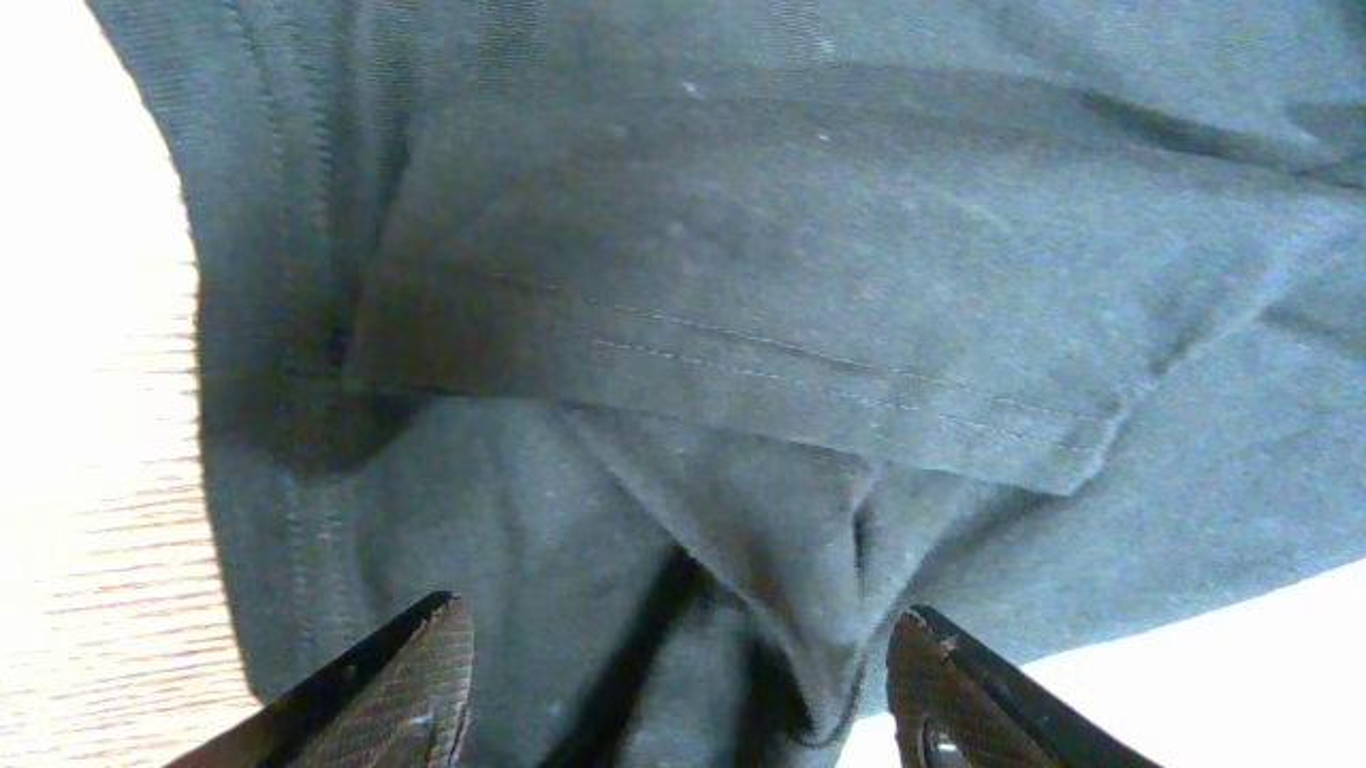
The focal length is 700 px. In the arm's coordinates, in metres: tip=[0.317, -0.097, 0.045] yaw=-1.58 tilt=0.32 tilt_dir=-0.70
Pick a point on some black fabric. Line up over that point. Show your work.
Black fabric: at (765, 318)
Where the gripper would land: (630, 498)
Error right in the picture ≈ 0.028 m
Error up in the picture ≈ 0.036 m
Picture right, in the arm's axes = (cos(yaw), sin(yaw)) = (cos(-1.58), sin(-1.58)) = (-0.009, -1.000)
Picture up, in the arm's axes = (-sin(yaw), cos(yaw)) = (1.000, -0.009)
Move = error right × picture right + error up × picture up = 0.028 × (-0.009, -1.000) + 0.036 × (1.000, -0.009) = (0.036, -0.028) m
Goal = tip + move = (0.317, -0.097) + (0.036, -0.028) = (0.353, -0.125) m
Length of the move = √(0.036² + (-0.028)²) = 0.046 m
Lined up already (within 0.02 m)? 0.046 ≥ 0.02, so no
